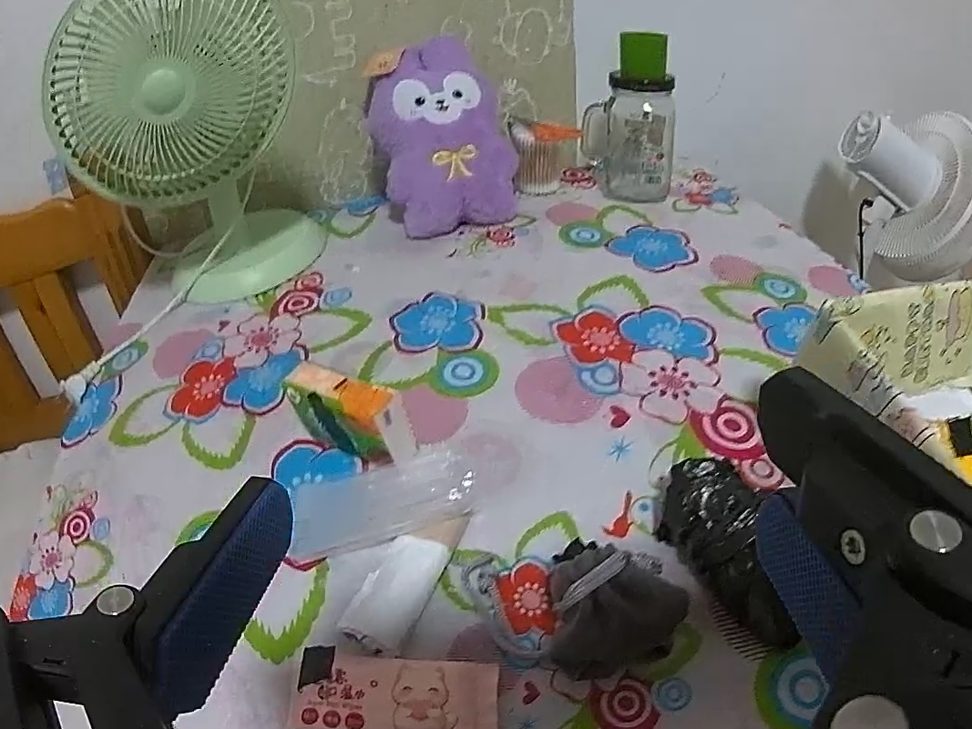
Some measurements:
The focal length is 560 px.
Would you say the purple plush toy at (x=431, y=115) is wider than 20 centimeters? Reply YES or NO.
NO

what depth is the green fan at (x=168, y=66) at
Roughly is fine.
32 centimeters

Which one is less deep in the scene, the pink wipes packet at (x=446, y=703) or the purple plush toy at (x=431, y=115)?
The pink wipes packet

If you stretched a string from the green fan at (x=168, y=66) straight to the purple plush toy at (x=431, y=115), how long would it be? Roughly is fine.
27 centimeters

